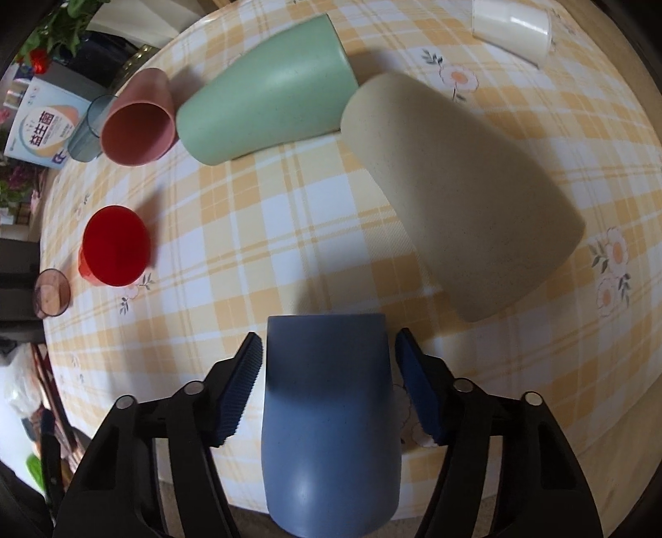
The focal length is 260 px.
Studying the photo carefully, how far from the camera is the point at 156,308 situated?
0.177 meters

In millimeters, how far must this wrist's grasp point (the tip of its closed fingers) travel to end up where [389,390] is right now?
42

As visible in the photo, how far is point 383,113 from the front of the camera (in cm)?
8.8

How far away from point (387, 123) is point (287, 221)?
84 millimetres

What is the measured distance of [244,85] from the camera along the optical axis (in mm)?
97

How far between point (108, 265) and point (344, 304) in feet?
0.599

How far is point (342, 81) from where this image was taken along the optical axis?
3.54 inches

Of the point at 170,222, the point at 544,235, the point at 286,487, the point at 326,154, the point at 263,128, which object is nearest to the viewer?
the point at 544,235

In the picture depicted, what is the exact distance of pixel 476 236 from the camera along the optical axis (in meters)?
0.072

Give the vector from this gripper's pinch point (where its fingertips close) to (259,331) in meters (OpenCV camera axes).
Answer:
(-0.043, -0.002, 0.024)

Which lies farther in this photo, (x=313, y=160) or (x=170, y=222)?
(x=170, y=222)

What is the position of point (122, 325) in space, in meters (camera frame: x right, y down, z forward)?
(-0.204, 0.050, 0.192)

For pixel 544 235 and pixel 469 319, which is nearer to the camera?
pixel 544 235

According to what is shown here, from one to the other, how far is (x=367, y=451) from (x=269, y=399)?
4.5 centimetres

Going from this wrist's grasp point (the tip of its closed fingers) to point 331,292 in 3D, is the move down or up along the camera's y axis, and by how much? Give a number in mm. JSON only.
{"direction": "up", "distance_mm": 27}

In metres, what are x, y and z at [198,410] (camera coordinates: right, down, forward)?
(-0.041, 0.044, 0.067)

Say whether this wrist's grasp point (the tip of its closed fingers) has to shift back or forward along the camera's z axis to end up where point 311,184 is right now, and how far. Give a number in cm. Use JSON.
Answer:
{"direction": "forward", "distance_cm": 1.9}

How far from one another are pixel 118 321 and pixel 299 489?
9.35 inches

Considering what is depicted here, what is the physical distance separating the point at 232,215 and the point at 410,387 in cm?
14.6

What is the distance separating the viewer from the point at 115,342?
196 millimetres

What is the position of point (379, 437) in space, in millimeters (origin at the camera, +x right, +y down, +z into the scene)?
(21, 64, 85)

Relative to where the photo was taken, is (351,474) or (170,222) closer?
(351,474)

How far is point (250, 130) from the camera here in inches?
4.68

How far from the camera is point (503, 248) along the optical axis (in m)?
0.065

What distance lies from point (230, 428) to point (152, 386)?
174 mm

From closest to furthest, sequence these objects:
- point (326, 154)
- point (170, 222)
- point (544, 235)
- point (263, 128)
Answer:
point (544, 235), point (263, 128), point (326, 154), point (170, 222)

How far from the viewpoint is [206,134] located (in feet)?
0.390
